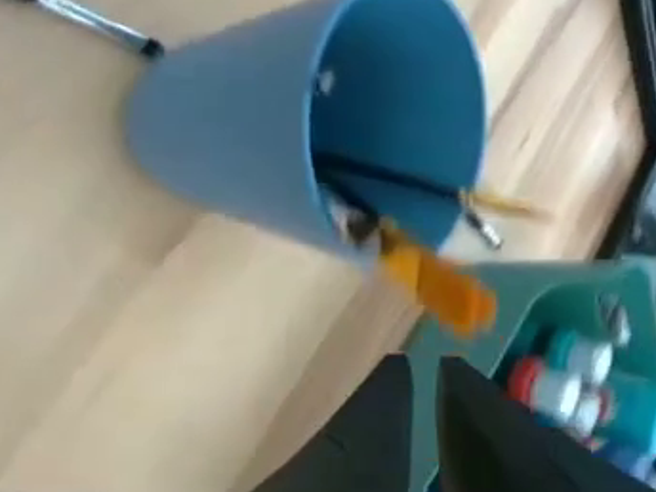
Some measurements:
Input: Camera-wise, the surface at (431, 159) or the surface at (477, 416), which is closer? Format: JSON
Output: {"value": "surface at (477, 416)"}
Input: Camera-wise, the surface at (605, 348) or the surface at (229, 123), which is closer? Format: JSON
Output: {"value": "surface at (229, 123)"}
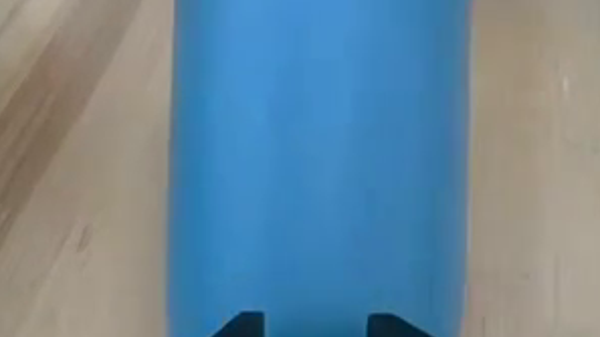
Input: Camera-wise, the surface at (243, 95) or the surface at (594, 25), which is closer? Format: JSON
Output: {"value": "surface at (243, 95)"}
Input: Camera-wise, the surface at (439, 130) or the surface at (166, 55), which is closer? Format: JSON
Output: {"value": "surface at (439, 130)"}
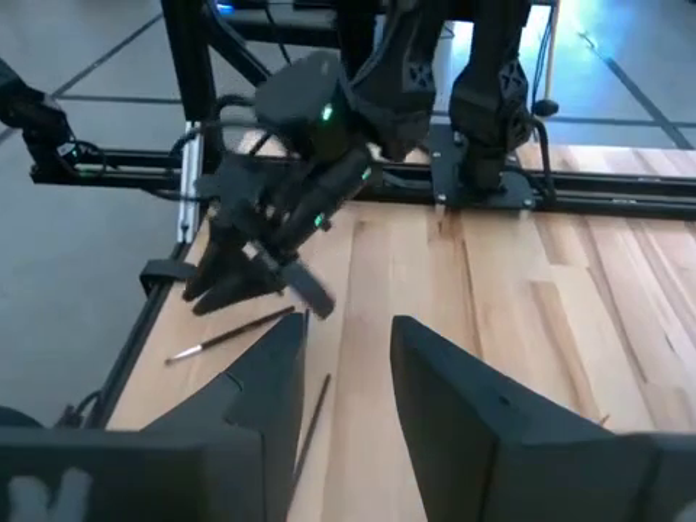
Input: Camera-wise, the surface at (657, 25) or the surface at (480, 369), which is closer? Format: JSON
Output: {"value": "surface at (480, 369)"}
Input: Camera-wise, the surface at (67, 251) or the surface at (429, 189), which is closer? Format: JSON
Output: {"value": "surface at (429, 189)"}
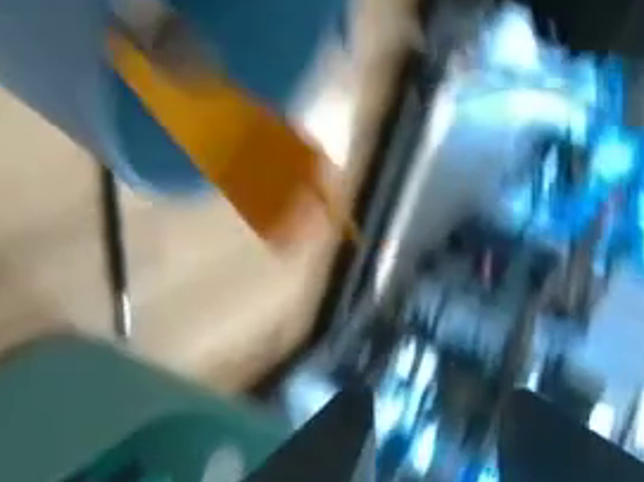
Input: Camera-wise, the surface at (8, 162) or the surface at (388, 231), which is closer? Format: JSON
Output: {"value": "surface at (8, 162)"}
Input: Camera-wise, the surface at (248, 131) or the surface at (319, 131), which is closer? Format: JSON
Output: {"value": "surface at (248, 131)"}
